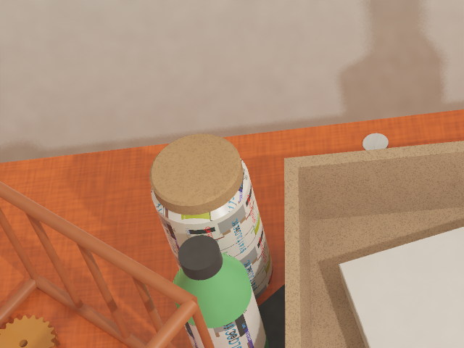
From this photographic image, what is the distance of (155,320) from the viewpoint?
800mm

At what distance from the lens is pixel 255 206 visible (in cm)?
84.1

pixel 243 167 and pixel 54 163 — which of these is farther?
pixel 54 163

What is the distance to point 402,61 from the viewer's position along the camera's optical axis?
129.9cm

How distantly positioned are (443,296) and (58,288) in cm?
32.3

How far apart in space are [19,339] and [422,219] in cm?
34.9

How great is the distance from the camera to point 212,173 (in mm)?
802

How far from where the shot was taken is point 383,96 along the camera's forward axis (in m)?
1.344

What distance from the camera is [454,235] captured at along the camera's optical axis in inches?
34.09

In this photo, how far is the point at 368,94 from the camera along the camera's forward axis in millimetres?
1343

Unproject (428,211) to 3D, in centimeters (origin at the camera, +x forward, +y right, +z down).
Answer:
(92.1, 16.5, 3.1)

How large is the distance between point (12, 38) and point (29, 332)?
47.7 centimetres

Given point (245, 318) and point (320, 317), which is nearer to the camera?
point (245, 318)

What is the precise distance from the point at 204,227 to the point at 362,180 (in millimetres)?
159

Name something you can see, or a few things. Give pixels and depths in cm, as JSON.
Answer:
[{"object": "jar", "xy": [211, 201], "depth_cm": 79.0}, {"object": "bottle", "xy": [220, 296], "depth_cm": 77.9}]

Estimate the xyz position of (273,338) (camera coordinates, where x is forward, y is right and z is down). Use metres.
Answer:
(0.873, 0.033, 0.132)

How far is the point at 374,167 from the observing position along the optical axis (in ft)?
2.890

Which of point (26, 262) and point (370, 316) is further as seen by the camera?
point (26, 262)
